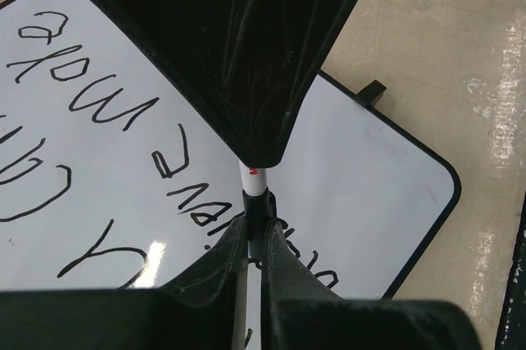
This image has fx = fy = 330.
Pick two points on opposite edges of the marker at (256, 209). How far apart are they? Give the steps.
Actual size ≈ 1.3 cm
Endpoints: (245, 211), (274, 208)
Size in pixels = √((274 − 245)² + (211 − 208)²) = 29 px
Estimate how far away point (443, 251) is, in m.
0.290
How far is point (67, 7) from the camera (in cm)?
30.0
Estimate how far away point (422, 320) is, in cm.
3.2
